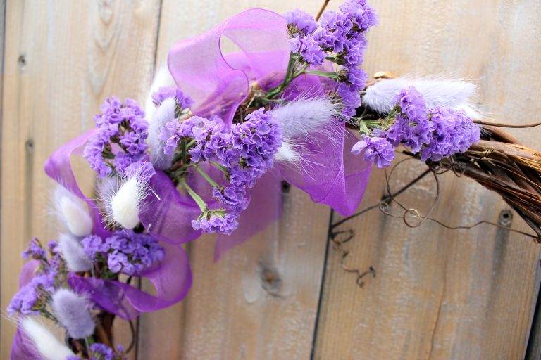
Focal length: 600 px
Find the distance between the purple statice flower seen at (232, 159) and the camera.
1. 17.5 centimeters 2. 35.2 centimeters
2. 35.2 centimeters
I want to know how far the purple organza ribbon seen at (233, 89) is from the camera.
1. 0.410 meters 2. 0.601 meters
1. 0.410 meters
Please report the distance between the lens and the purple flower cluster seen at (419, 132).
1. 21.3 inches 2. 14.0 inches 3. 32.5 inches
2. 14.0 inches
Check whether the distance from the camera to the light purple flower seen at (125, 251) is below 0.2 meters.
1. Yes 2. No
2. No
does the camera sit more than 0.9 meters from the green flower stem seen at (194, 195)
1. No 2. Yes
1. No
